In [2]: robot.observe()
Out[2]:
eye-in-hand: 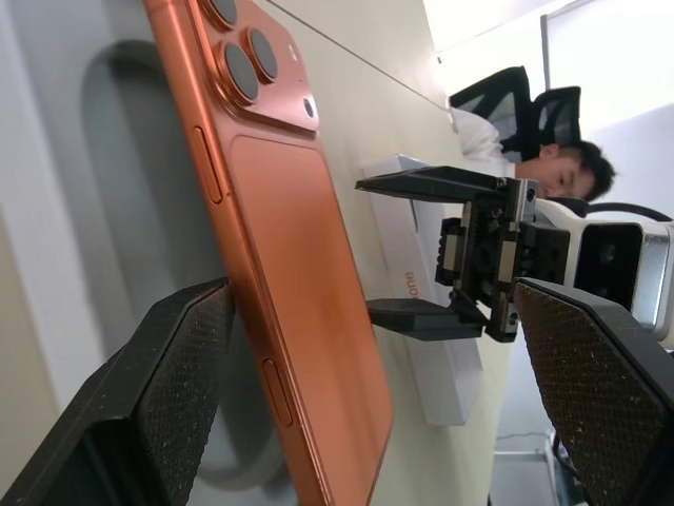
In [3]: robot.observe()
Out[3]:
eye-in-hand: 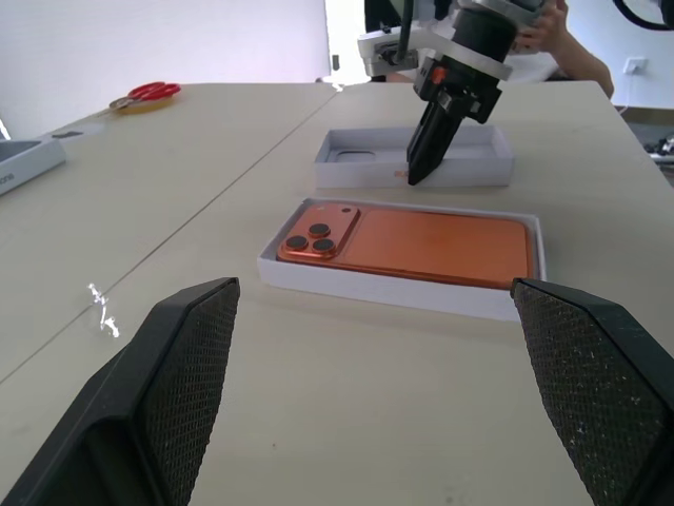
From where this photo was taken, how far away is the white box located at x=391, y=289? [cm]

25.0

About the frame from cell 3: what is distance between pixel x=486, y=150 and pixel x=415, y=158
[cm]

11.6

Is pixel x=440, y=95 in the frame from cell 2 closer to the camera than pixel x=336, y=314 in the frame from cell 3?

nope

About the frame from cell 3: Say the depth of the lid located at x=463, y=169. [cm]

37.2

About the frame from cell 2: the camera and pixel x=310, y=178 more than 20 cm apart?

nope

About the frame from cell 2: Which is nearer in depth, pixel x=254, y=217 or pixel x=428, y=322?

pixel x=254, y=217

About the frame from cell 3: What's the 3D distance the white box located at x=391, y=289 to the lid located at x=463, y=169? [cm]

17.6

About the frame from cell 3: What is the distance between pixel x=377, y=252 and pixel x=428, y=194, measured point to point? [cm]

12.9

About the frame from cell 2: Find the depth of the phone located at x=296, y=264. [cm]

12.1

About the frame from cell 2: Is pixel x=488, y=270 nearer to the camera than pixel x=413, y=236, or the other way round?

pixel x=488, y=270

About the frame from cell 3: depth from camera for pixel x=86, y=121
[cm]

68.9

